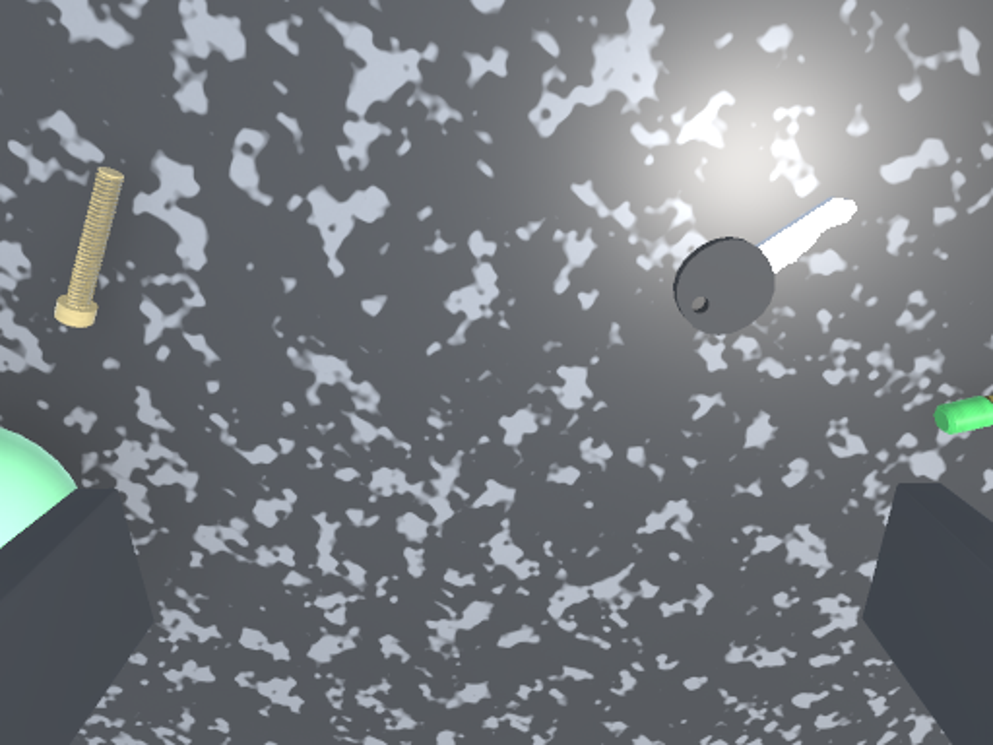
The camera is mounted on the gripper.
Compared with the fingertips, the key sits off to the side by 55 millimetres to the right.
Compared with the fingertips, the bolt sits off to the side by 89 millimetres to the left.
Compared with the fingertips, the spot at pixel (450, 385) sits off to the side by 13 millimetres to the left.
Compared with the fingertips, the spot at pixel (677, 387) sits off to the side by 43 millimetres to the right.
